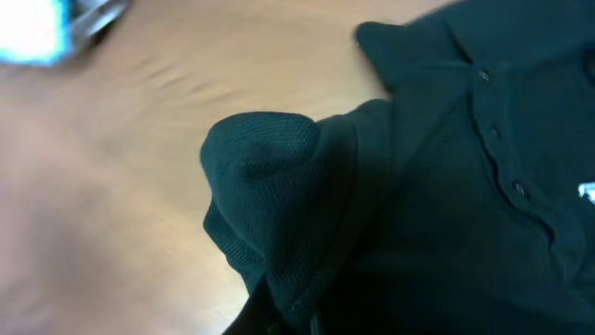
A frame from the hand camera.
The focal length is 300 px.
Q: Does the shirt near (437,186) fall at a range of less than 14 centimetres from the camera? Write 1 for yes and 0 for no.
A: 0
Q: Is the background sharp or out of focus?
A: Out of focus and blurry.
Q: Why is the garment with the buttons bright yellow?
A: It isn't yellow; the garment is a dark teal or green colour.
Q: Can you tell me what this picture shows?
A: A close-up of a dark teal buttoned garment, bunched up in places, over a blurry tan surface with something white and light blue in the top left corner.
